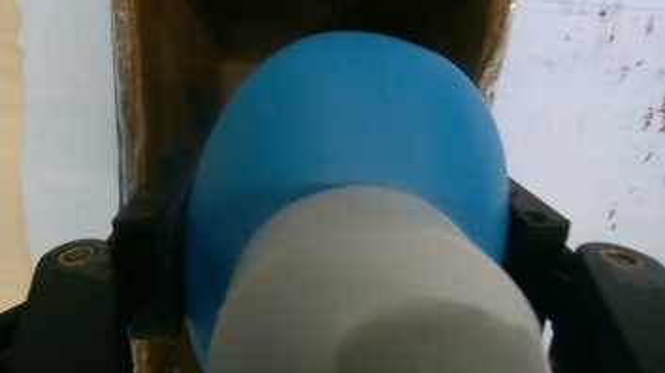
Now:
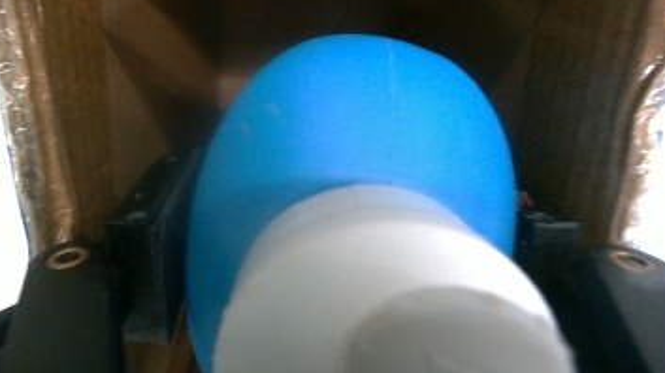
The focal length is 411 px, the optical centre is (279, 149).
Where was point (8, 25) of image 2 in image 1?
[123, 11]
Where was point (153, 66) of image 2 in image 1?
[184, 45]
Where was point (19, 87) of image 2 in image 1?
[126, 48]
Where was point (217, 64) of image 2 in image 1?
[221, 50]
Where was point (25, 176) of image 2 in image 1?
[123, 102]
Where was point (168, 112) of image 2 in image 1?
[190, 80]
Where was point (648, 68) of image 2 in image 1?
[485, 56]
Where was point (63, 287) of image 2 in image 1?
on the gripper
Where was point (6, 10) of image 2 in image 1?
[123, 2]
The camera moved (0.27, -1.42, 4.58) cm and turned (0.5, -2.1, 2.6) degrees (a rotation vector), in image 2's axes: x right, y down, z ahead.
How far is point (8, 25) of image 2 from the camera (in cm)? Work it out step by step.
Same point in image 1: (123, 11)
Lens distortion: small
Without the rotation = (123, 11) rotated by (-0.5, 2.1, -2.6) degrees = (135, 24)
Shift in x = 135 - 8 = 127 px
Pixels from centre = 135 - 279 = -144 px
Depth = (focal length · move right - pixels from centre · move ahead) / shift = (411 · 0.27 - (-144) · 4.58) / 127 = (110.97 - (-659.52)) / 127 = 770.49 / 127 = 6.1 cm
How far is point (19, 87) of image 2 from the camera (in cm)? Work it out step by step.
Same point in image 1: (126, 48)
Lens distortion: small
Without the rotation = (126, 48) rotated by (-0.5, 2.1, -2.6) degrees = (139, 60)
Shift in x = 139 - 19 = 120 px
Pixels from centre = 139 - 279 = -140 px
Depth = (focal length · move right - pixels from centre · move ahead) / shift = (411 · 0.27 - (-140) · 4.58) / 120 = (110.97 - (-641.2)) / 120 = 752.17 / 120 = 6.3 cm
